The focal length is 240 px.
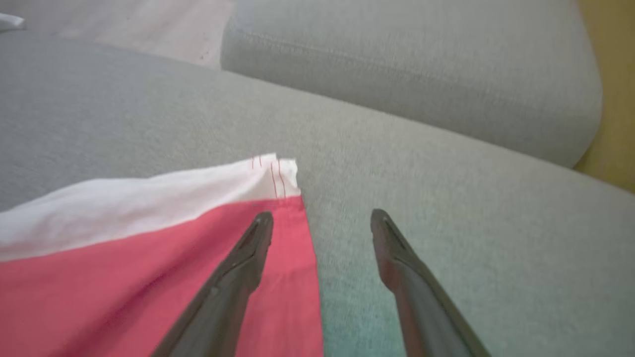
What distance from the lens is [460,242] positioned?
14.8cm

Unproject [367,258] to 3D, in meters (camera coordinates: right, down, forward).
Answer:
(0.029, 0.035, 0.141)

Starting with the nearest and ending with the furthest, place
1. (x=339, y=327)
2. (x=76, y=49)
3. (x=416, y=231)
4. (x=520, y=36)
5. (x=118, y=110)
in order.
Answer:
1. (x=339, y=327)
2. (x=416, y=231)
3. (x=118, y=110)
4. (x=76, y=49)
5. (x=520, y=36)

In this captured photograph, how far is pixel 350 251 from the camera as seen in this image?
143 mm

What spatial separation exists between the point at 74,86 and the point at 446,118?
38.0cm

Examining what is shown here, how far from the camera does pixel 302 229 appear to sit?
147 millimetres

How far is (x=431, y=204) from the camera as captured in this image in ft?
0.524

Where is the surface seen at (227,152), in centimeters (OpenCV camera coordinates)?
(-6.4, -3.2, 17.3)

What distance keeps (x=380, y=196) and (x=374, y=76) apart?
0.653 ft

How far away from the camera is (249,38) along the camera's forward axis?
320 millimetres

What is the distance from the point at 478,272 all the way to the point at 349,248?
0.252 feet

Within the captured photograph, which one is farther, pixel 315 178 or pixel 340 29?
pixel 340 29

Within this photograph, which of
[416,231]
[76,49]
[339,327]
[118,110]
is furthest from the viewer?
[76,49]

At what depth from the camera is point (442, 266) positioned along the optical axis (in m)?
0.141

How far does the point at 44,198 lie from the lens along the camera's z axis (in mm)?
139

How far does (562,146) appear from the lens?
27.8 centimetres

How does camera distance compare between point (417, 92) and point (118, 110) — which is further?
point (417, 92)

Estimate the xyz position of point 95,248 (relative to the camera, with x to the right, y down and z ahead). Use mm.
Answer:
(-120, 27, 127)

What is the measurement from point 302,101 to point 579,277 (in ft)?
0.743

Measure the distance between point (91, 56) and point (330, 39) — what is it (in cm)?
25.8

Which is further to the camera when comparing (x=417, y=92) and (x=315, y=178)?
(x=417, y=92)

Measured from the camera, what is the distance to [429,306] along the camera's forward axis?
0.204 ft

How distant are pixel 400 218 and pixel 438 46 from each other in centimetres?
24.6
